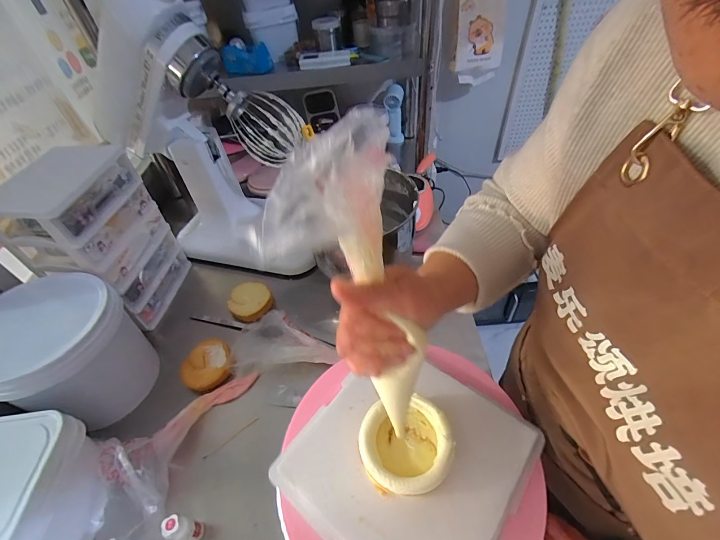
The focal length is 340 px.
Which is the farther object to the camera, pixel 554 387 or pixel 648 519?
pixel 554 387

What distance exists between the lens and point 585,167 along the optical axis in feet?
0.854

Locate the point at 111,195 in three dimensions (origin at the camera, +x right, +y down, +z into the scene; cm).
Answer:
(-44.3, -13.2, 60.4)

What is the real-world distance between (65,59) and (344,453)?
1006mm

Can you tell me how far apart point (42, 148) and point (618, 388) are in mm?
1004

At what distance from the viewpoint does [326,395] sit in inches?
17.60

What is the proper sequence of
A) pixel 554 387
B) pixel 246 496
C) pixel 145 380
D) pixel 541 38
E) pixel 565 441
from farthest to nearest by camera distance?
1. pixel 541 38
2. pixel 145 380
3. pixel 246 496
4. pixel 565 441
5. pixel 554 387

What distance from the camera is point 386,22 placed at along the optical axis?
29.93 inches

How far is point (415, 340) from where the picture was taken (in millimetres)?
270

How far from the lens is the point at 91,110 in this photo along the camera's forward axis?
2.721ft

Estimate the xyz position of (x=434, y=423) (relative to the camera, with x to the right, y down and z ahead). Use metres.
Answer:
(0.082, 0.168, 0.371)

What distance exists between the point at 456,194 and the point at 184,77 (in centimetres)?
79.8

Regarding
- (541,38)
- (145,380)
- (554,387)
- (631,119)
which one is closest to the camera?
(631,119)

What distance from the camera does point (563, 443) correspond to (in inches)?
14.81

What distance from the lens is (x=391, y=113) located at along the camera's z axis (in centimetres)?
105.4

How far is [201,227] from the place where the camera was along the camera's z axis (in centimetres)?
78.5

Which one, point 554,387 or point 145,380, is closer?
point 554,387

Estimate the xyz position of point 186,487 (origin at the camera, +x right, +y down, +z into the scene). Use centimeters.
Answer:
(-25.7, 32.1, 50.1)

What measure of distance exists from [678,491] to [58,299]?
74.2cm

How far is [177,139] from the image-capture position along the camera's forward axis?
2.294 feet

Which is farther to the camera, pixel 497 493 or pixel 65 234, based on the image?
pixel 65 234

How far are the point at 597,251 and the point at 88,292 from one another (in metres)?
0.668

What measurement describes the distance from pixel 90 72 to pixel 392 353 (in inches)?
40.03
